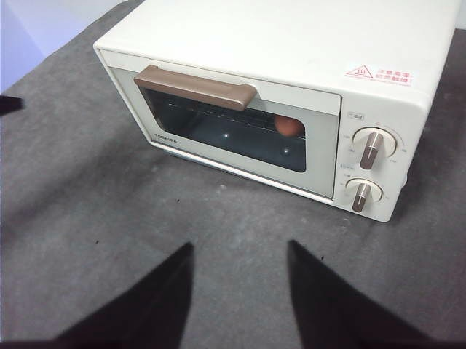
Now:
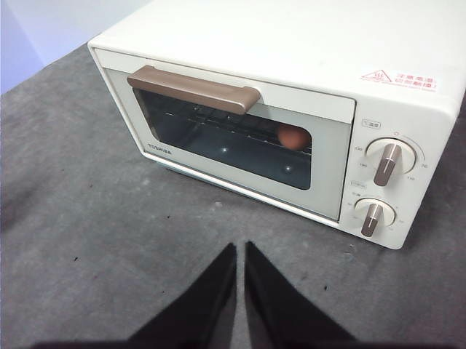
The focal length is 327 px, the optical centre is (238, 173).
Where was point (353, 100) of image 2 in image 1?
[339, 96]
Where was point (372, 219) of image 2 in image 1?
[361, 198]
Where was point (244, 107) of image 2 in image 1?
[242, 104]
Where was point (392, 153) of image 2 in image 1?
[375, 141]
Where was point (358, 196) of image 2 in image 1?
[349, 177]
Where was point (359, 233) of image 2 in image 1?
[351, 209]
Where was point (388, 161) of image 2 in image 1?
[371, 149]
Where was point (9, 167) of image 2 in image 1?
[25, 160]
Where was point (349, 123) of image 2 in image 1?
[336, 115]
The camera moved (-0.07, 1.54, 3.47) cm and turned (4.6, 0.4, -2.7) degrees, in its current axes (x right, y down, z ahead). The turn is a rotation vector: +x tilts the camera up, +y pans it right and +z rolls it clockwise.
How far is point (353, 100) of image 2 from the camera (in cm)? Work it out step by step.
Match in image 1: (339, 96)
Lens distortion: small
Corrected for the turn = (339, 96) rotated by (-4.6, -0.4, 2.7) degrees = (338, 128)
Shift in y = 128 - 100 = 28 px
Pixels from centre = 128 - 173 = -45 px
Depth = (focal length × move down - pixels from centre × move ahead) / shift = (327 × 1.54 - (-45) × 3.47) / 28 = (503.58 - (-156.15)) / 28 = 659.73 / 28 = 23.6 cm
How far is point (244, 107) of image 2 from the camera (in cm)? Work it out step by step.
Match in image 1: (242, 104)
Lens distortion: small
Corrected for the turn = (242, 104) rotated by (-4.6, -0.4, 2.7) degrees = (242, 131)
Shift in y = 131 - 107 = 24 px
Pixels from centre = 131 - 173 = -42 px
Depth = (focal length × move down - pixels from centre × move ahead) / shift = (327 × 1.54 - (-42) × 3.47) / 24 = (503.58 - (-145.74)) / 24 = 649.32 / 24 = 27.1 cm
